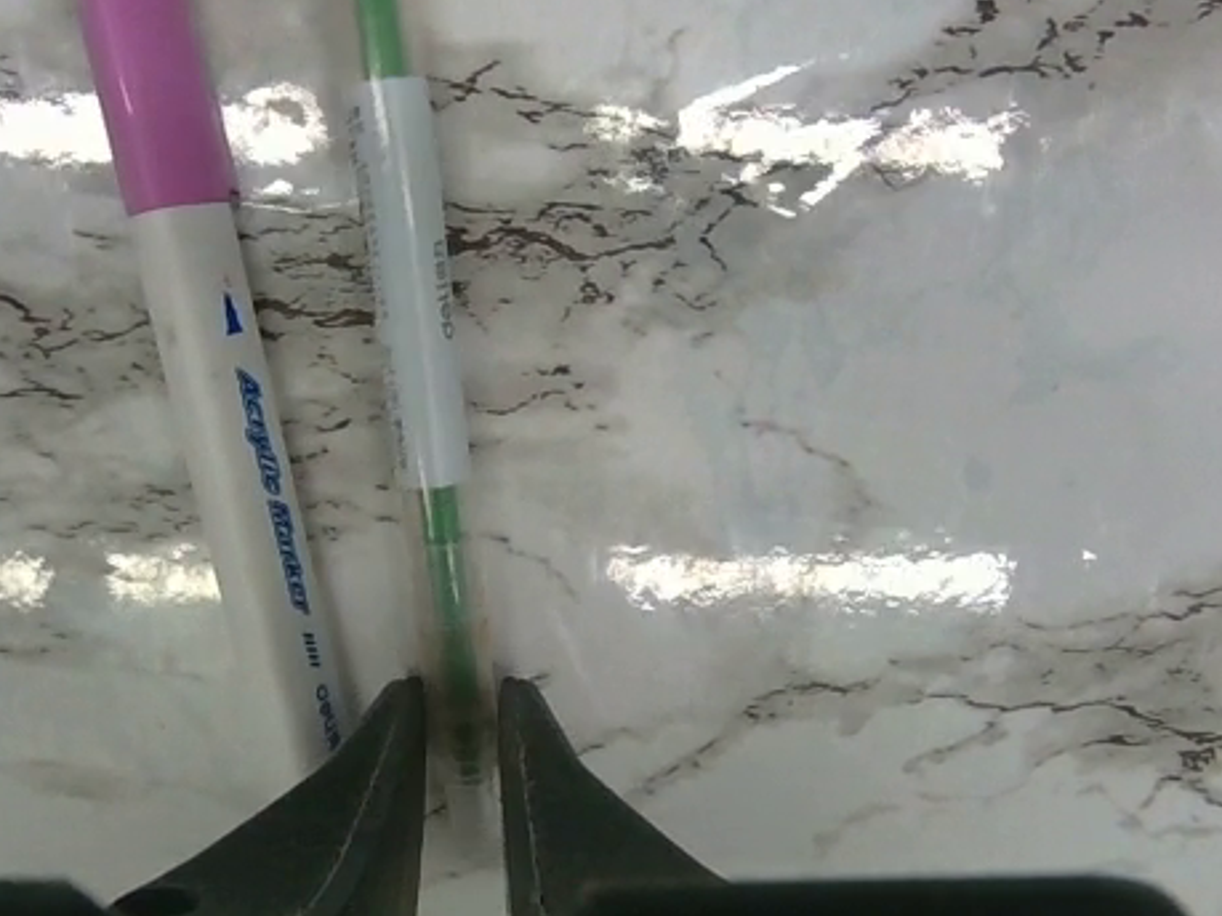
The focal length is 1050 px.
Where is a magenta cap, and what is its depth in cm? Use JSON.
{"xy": [139, 30], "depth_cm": 11.8}
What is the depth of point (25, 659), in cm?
14.9
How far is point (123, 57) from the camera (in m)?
0.118
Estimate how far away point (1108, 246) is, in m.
0.137
